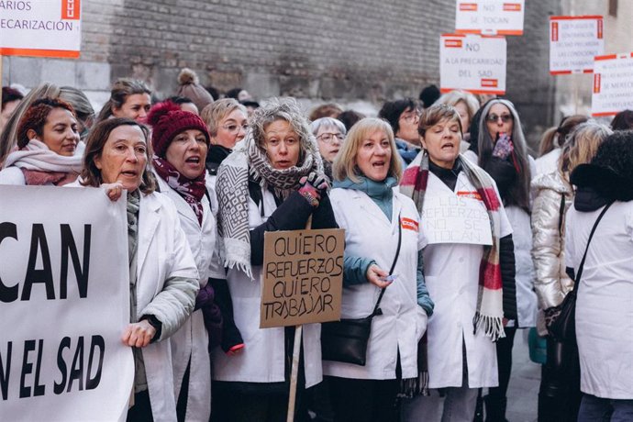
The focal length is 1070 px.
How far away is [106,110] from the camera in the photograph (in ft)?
23.9

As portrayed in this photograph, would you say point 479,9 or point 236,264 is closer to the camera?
point 236,264

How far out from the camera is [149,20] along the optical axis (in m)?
13.0

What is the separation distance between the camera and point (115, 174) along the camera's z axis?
446 cm

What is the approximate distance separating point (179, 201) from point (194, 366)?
0.77 metres

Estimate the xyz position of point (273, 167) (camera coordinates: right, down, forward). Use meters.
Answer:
(-0.21, -0.22, 5.34)

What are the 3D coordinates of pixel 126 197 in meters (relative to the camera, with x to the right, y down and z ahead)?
(-0.77, -0.05, 4.34)

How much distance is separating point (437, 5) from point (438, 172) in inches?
593

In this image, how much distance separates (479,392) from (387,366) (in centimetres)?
100

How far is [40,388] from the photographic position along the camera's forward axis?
4.01 metres

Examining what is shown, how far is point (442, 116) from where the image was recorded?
20.9 ft

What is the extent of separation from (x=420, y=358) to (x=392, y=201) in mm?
922

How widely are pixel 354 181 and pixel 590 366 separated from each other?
63.1 inches

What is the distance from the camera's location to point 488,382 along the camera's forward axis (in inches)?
243

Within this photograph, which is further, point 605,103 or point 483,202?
point 605,103

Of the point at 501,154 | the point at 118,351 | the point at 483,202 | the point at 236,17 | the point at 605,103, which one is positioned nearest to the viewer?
the point at 118,351

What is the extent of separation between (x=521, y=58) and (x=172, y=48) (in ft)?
39.1

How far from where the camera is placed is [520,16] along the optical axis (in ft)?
37.2

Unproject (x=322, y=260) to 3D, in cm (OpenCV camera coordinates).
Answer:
(3, 24, 532)

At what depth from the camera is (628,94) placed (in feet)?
31.1

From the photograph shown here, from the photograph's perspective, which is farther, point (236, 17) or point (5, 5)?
point (236, 17)

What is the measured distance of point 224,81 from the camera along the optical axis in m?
14.4

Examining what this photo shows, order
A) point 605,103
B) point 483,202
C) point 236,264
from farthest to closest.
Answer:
point 605,103, point 483,202, point 236,264
